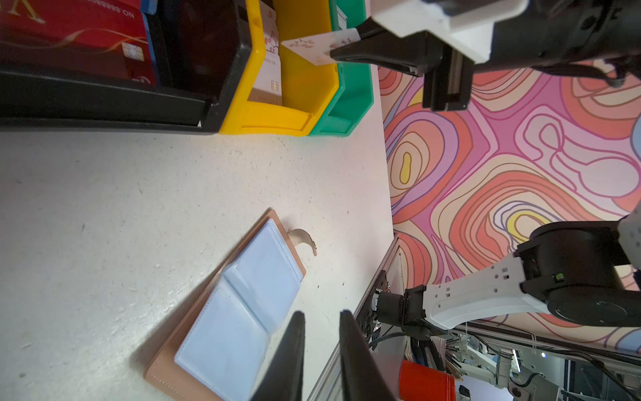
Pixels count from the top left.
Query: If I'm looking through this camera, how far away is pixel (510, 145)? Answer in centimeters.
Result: Estimated at 57 cm.
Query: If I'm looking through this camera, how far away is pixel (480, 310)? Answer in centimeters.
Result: Estimated at 35 cm.
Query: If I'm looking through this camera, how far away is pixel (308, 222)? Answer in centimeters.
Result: Estimated at 32 cm.
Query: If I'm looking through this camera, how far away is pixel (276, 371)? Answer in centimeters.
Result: Estimated at 6 cm.
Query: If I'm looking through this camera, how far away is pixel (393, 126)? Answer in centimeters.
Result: Estimated at 71 cm.
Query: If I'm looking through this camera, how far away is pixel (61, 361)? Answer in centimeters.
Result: Estimated at 12 cm.
